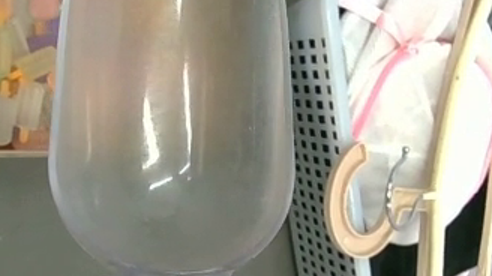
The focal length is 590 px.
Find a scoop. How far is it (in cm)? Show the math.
Location: (171, 152)
Endpoints: (65, 222), (281, 222)
Span in pixels = 281 - 65 = 216 px
Physical span ~ 5.1 cm
Distance from the camera = focal length * physical span / span in pixels = 590 * 5.1 / 216 = 13.9 cm
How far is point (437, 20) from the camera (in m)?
0.433
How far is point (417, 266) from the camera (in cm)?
44.6
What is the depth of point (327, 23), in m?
0.366
